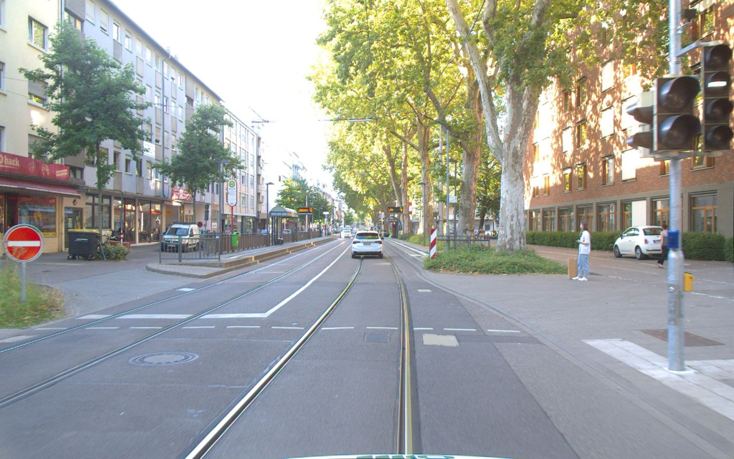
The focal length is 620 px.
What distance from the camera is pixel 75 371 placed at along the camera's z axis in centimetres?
681

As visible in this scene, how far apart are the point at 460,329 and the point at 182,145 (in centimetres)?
3984

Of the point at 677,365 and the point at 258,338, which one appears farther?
the point at 258,338

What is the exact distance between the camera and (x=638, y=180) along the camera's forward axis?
3687 cm

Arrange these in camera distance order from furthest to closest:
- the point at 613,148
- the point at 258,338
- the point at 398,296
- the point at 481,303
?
1. the point at 613,148
2. the point at 398,296
3. the point at 481,303
4. the point at 258,338

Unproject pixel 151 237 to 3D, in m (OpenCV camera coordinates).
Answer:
(-17.18, 0.88, 47.89)

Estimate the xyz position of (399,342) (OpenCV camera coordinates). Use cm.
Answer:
(37, 152, 849)

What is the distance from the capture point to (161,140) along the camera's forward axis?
5007 cm

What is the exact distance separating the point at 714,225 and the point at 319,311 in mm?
24647

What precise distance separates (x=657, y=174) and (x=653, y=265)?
12.2 m

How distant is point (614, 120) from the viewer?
40.7 metres

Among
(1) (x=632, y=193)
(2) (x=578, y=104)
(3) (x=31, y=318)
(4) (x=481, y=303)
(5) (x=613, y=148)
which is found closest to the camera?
(3) (x=31, y=318)

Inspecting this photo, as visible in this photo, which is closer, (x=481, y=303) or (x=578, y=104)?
(x=481, y=303)

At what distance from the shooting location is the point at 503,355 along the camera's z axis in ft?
25.4

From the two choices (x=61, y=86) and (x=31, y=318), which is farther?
(x=61, y=86)

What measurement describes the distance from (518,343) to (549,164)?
48.1m

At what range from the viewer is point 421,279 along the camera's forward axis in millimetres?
18636

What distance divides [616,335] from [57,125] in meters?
27.8

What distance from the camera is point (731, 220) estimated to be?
27.6 metres

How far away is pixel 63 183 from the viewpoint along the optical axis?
31.7m

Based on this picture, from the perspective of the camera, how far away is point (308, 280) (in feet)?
60.6

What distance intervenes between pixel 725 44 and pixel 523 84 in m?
12.8

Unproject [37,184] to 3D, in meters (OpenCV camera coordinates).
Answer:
(-16.14, -1.89, 29.70)
